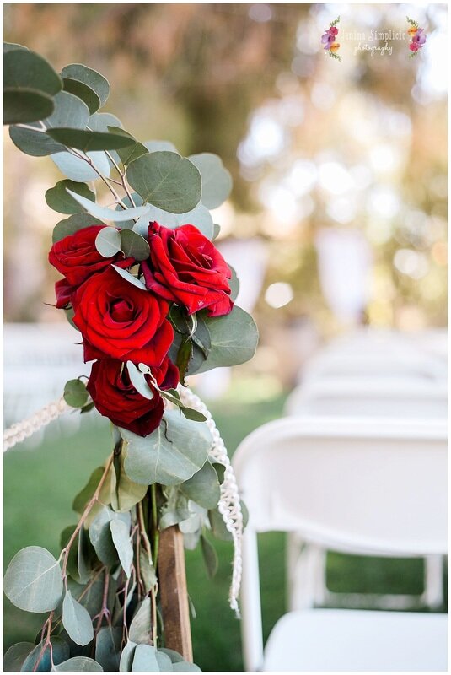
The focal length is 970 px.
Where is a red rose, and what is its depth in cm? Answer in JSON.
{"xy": [121, 320], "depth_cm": 75.7}
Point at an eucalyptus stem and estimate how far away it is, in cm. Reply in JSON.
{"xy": [84, 515], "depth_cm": 82.9}
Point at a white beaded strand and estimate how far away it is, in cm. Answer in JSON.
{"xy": [227, 494], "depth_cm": 89.0}
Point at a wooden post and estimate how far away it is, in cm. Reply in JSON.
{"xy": [174, 592], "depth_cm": 86.9}
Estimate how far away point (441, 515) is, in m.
1.16
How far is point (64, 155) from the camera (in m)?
0.79
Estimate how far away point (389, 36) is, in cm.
101.7
